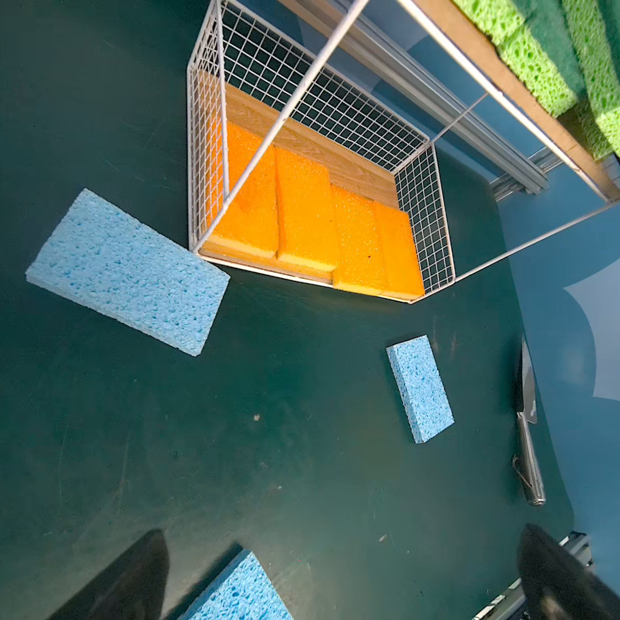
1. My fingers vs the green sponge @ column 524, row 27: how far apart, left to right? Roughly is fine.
8 centimeters right
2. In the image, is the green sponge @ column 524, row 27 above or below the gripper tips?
above
